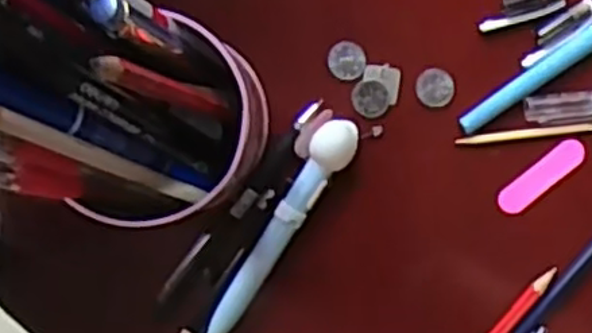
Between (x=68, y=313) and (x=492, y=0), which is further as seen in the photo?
(x=68, y=313)

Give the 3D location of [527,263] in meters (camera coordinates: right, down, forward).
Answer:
(0.115, 0.048, 0.420)

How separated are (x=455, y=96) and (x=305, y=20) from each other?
83mm

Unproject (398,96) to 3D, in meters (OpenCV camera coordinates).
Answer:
(0.051, -0.035, 0.422)

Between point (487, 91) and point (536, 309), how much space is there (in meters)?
0.11

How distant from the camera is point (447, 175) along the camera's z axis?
42.3cm

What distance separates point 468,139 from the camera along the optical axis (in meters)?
0.42

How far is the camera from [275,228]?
412 mm

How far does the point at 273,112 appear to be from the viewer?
0.42 meters

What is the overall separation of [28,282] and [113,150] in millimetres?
152

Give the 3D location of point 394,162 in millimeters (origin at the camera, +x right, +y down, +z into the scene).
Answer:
(49, -2, 424)

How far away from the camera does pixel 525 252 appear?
16.55 inches

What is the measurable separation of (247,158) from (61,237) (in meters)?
0.11

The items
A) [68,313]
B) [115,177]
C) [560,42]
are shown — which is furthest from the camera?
[68,313]

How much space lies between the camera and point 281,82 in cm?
42.2

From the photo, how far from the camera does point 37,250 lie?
0.45 meters

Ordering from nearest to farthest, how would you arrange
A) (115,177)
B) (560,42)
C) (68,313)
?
(115,177)
(560,42)
(68,313)

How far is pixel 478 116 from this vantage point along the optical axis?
0.42 metres

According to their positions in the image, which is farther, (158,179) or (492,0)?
(492,0)

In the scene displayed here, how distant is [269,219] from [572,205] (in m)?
0.15

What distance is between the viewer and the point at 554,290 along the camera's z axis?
1.366 ft

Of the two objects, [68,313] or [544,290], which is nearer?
[544,290]
